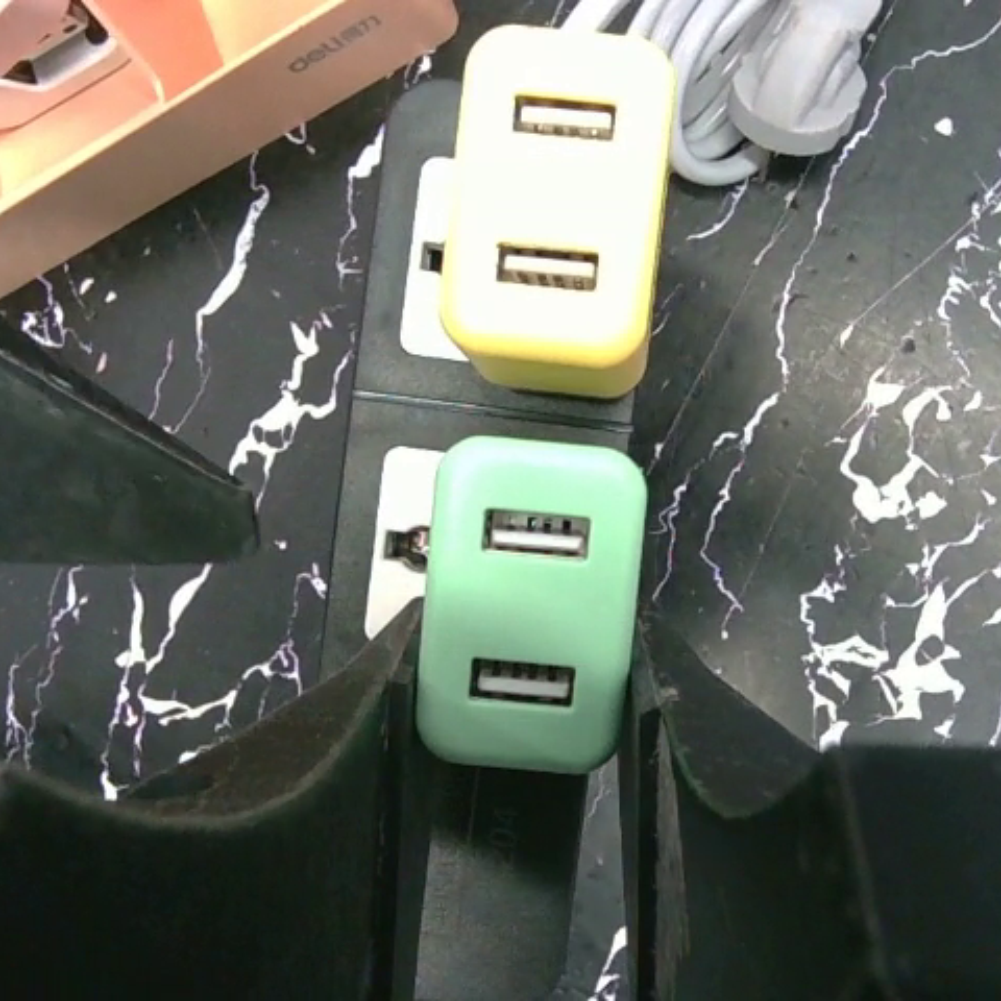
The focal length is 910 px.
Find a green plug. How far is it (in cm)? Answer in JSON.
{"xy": [536, 511], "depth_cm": 10.7}
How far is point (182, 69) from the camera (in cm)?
27.8
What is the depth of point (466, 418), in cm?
15.1
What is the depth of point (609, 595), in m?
0.108
